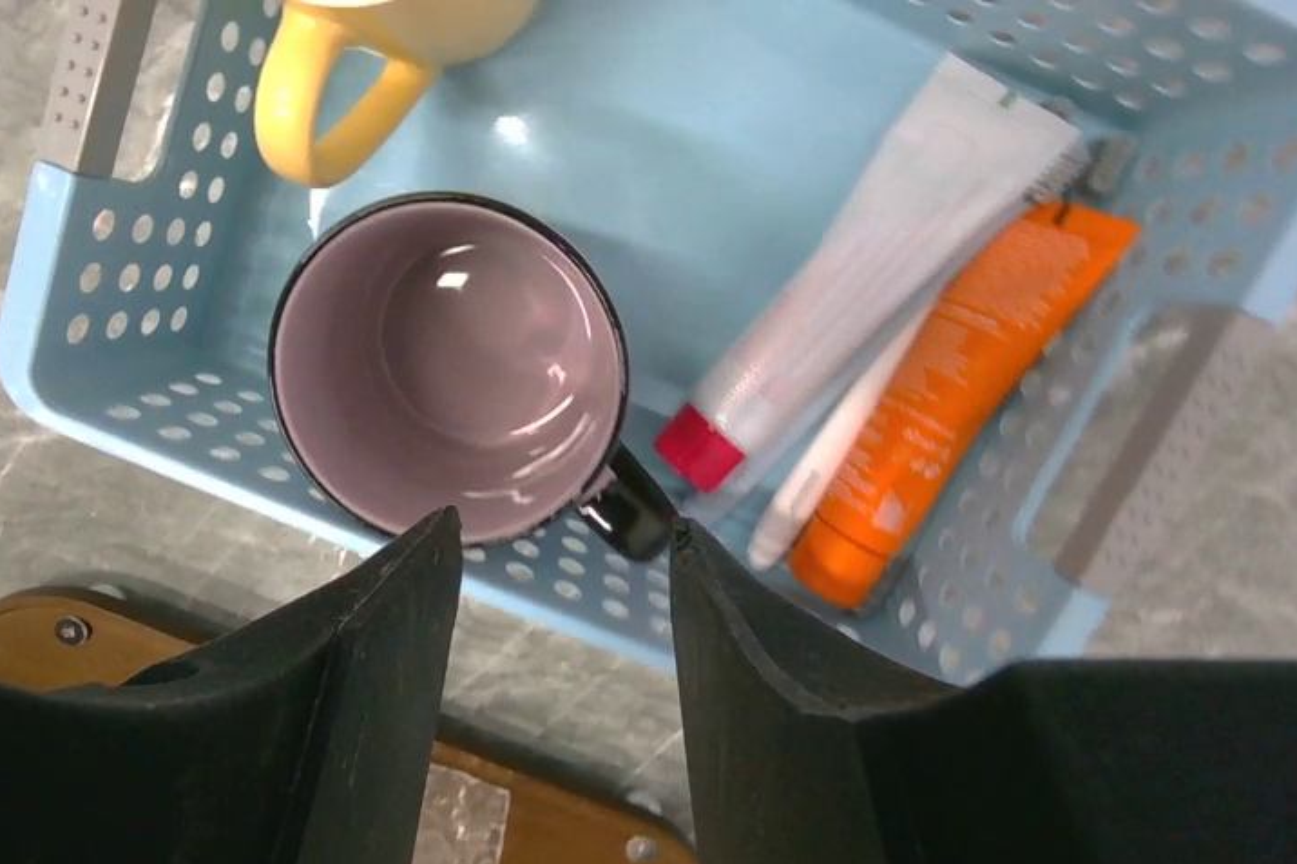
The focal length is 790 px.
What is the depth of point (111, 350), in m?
0.228
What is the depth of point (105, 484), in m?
0.295
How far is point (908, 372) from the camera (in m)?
0.261
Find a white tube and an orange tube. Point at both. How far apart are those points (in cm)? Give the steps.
White tube: pixel (877, 272), depth ≈ 24.4 cm
Orange tube: pixel (950, 390), depth ≈ 25.1 cm
Difference in the image plane ≈ 4.5 cm
Depth difference = 25.1 - 24.4 = 0.7 cm
Distance = sqrt(difference in the image plane^2 + depth difference^2) = sqrt(4.5^2 + 0.7^2) = 4.6 cm
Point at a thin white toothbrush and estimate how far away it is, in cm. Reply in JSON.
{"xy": [801, 508], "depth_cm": 27.8}
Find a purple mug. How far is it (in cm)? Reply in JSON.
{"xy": [442, 363], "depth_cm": 27.4}
